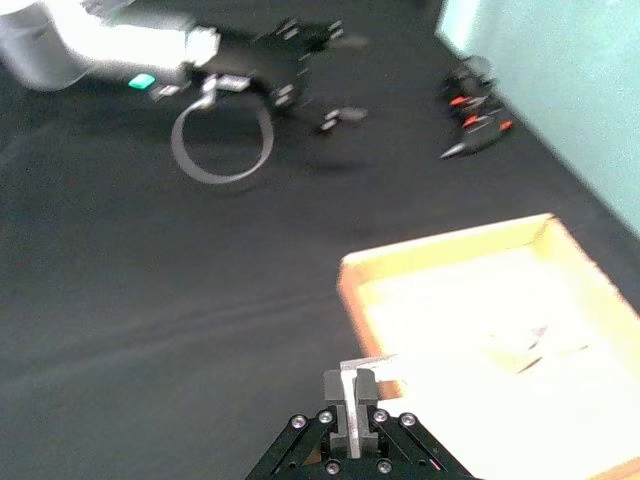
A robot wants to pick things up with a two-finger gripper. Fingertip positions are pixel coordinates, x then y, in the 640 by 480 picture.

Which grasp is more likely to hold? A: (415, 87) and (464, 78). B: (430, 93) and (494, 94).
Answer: B

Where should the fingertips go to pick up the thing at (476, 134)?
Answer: [[440, 104], [512, 117]]

